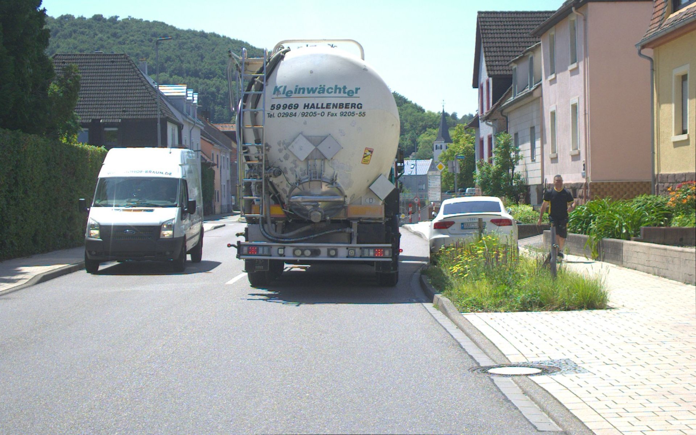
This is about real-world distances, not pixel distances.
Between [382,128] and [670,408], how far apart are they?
10.2m

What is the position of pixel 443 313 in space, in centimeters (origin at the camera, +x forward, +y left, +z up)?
(1585, -125, -128)

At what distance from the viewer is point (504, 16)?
64.2m

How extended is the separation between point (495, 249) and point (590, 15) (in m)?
21.8

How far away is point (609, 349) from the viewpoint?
11712 millimetres

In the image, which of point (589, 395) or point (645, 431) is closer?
point (645, 431)

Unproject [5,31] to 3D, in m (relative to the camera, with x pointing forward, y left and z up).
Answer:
(27.99, 7.67, 4.06)

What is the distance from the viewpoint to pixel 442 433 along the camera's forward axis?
798 cm

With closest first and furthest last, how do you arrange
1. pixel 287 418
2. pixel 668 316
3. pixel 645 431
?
pixel 645 431
pixel 287 418
pixel 668 316

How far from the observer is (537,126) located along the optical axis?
168ft

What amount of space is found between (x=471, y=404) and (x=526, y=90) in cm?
4616

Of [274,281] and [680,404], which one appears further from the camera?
[274,281]

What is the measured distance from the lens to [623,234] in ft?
81.4

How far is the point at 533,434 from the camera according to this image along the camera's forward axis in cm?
787

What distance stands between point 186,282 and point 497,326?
29.3 feet

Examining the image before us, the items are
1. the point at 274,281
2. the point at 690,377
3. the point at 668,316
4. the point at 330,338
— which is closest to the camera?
the point at 690,377

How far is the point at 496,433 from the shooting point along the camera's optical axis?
797cm

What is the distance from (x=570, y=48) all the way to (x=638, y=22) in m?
5.18

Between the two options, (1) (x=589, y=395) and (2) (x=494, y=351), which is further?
(2) (x=494, y=351)

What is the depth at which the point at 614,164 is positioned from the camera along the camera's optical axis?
39.1 meters

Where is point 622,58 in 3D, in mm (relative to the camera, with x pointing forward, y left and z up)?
(39023, -8701, 4811)

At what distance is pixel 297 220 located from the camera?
18.6m

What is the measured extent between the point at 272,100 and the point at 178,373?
820 cm
